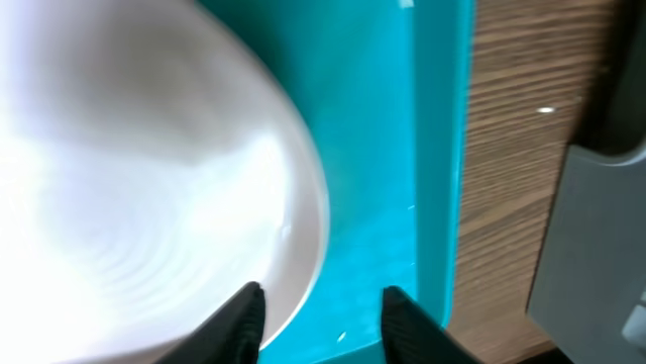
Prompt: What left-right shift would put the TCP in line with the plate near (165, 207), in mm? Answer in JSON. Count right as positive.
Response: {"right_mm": -60}

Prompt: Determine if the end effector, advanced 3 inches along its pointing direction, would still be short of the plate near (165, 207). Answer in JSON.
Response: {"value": false}

